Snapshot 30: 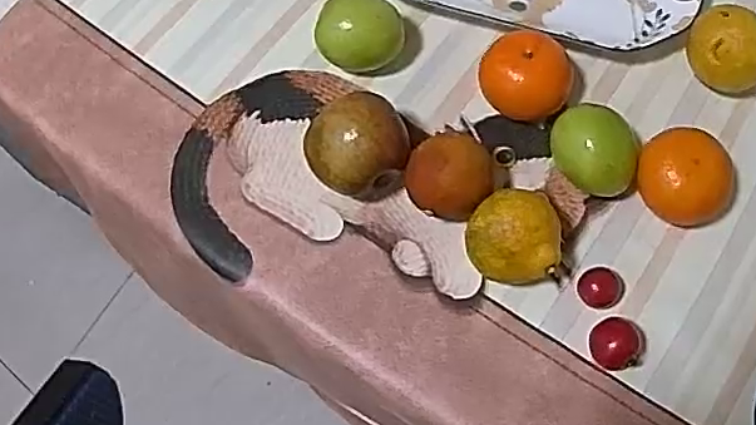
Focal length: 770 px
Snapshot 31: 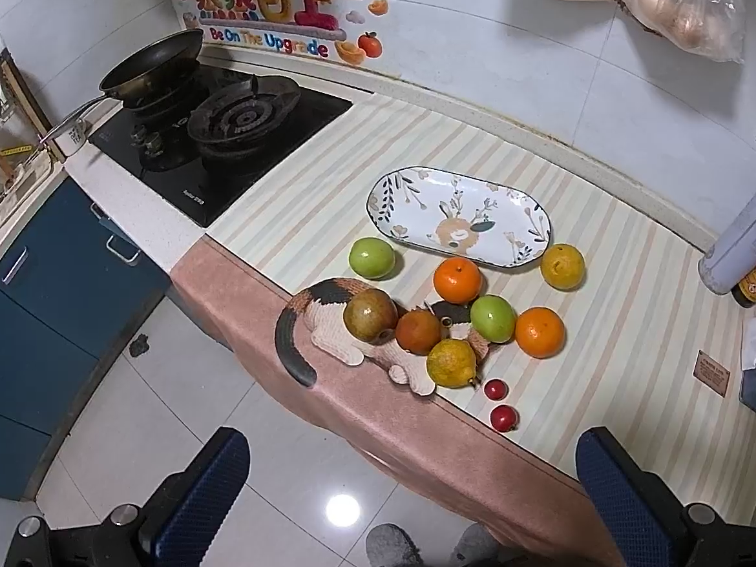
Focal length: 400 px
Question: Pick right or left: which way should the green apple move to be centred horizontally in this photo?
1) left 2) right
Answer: 1) left

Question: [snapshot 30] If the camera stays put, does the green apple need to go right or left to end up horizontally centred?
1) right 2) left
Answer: 2) left

